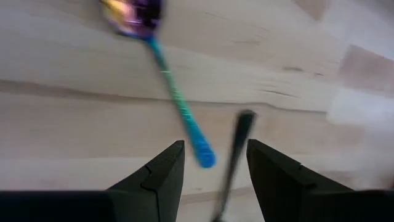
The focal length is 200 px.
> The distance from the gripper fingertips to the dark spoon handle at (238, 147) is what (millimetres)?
94 mm.
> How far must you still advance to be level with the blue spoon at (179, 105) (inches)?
The blue spoon at (179, 105) is 2.0 in ahead.
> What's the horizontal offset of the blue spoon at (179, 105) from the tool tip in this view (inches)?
1.0 in to the left.
